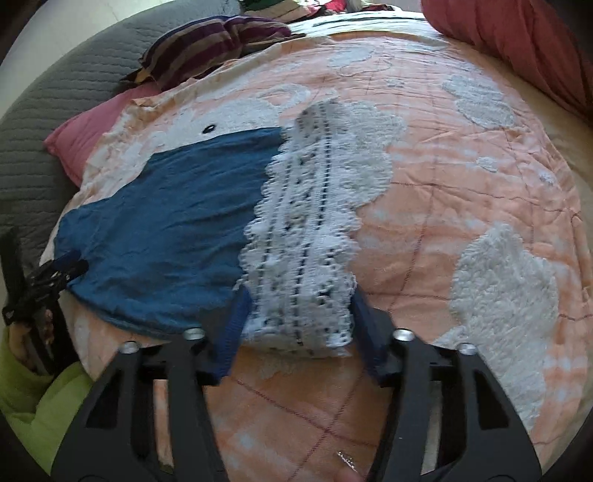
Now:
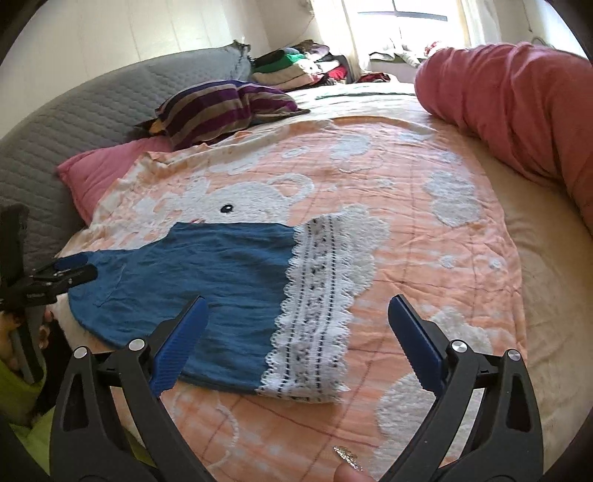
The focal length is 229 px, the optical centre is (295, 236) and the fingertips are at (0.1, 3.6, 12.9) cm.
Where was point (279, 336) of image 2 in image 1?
[251, 253]
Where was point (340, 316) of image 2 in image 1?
[336, 218]
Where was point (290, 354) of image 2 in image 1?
[262, 281]
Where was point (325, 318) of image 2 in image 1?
[314, 223]
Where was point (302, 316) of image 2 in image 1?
[282, 221]
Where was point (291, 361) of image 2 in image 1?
[262, 291]
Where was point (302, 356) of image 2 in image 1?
[279, 285]
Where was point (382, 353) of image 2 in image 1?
[407, 297]
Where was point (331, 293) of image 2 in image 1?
[324, 186]
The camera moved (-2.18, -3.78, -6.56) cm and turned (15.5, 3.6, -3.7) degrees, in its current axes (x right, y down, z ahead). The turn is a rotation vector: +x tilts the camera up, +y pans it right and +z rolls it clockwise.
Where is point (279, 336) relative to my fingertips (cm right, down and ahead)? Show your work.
In image 1: (251, 253)
Lens distortion: small
Corrected for the turn = (251, 253) rotated by (-15.5, -3.6, 3.7) degrees = (230, 315)
Shift in x = 230 − 279 = -49 px
Pixels from centre = 230 − 295 = -65 px
Depth = (focal length × move right − pixels from centre × move ahead) ÷ shift = (229 × (-2.18) − (-65) × (-6.56)) ÷ (-49) = (-499.22 − 426.4) ÷ (-49) = -925.62 ÷ (-49) = 18.9 cm
Right of the camera ≈ -1.4 cm
Down from the camera ≈ 8.8 cm
From the fingertips = (right, down, depth) − fingertips = (-1.4, 8.8, 18.9) − (0.1, 3.6, 12.9) = (-1.5, 5.2, 6.0) cm
Between the fingers? no
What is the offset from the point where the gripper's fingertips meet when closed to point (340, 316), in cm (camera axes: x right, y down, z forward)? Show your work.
In image 1: (336, 218)
Lens distortion: too large to triangulate
Estimated depth ≈ 18.5 cm
Right of the camera ≈ 3.9 cm
Down from the camera ≈ 6.8 cm
From the fingertips = (right, down, depth) − fingertips = (3.9, 6.8, 18.5) − (0.1, 3.6, 12.9) = (3.8, 3.2, 5.6) cm
Between the fingers? no
